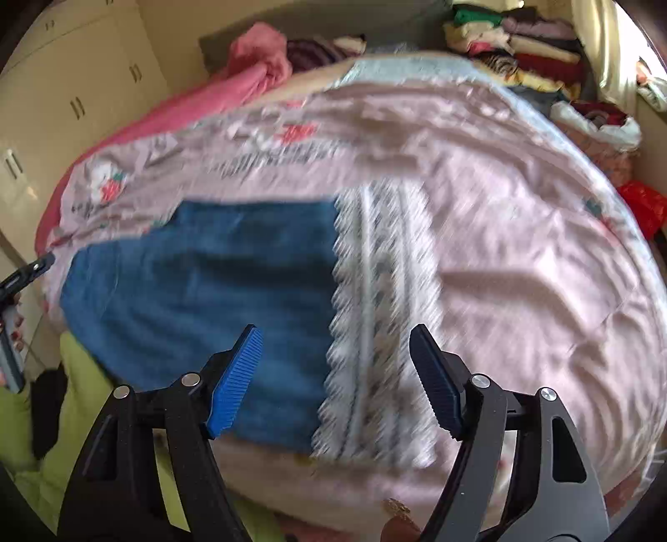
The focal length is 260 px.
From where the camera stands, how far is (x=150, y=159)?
1.762ft

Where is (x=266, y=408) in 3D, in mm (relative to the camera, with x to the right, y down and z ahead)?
(-44, 93, 146)

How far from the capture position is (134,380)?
174mm

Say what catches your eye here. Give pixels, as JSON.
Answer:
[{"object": "white lace cuff", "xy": [375, 334]}]

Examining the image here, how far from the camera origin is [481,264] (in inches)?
6.52

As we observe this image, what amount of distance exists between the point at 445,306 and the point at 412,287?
0.026 meters

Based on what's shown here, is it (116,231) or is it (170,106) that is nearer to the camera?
(116,231)

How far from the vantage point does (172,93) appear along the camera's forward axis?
78.01 inches

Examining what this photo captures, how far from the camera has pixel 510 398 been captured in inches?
2.50

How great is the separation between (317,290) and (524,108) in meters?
0.654

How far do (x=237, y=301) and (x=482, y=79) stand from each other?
0.957m

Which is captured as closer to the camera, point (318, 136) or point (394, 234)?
point (394, 234)

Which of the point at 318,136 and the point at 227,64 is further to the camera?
the point at 227,64

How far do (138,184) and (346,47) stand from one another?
149.1 cm

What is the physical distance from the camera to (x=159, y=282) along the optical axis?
229 mm

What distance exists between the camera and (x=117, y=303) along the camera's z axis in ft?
0.765

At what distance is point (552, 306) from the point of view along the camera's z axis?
133 millimetres

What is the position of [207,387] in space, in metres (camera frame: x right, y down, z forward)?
(-0.040, 0.039, 0.069)
